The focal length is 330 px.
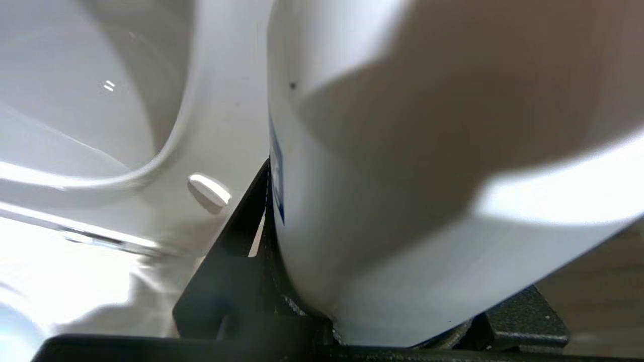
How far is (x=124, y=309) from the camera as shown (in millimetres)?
358

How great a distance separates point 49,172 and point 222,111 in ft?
0.534

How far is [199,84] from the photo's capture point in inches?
7.61

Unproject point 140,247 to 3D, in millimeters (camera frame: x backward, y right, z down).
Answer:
(-360, -204, 73)

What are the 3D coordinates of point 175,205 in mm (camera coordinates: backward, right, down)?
(-292, -133, 21)

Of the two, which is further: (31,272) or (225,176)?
(31,272)

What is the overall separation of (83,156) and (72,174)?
0.65 inches

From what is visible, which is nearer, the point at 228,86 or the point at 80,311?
the point at 228,86

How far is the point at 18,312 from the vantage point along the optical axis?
33.0 cm

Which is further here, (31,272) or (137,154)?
(31,272)

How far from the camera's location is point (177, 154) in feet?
0.782

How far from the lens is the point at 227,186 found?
0.882 feet

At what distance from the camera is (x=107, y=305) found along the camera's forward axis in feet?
1.152

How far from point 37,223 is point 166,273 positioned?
137mm

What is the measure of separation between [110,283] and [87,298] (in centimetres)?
2.4

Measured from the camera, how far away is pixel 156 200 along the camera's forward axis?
0.286 metres

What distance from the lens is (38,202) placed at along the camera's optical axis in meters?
0.289

